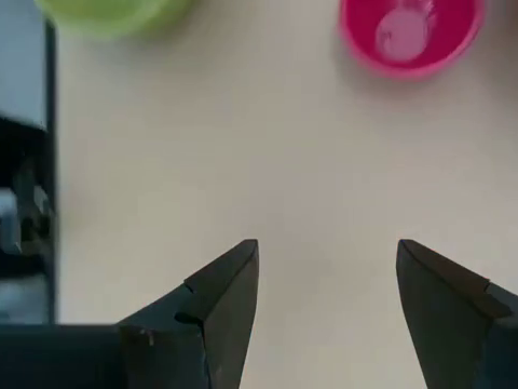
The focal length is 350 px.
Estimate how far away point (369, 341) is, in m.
0.361
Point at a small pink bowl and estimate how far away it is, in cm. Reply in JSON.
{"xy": [407, 37], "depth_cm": 35.5}
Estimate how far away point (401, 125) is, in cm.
36.5
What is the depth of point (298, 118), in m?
0.385
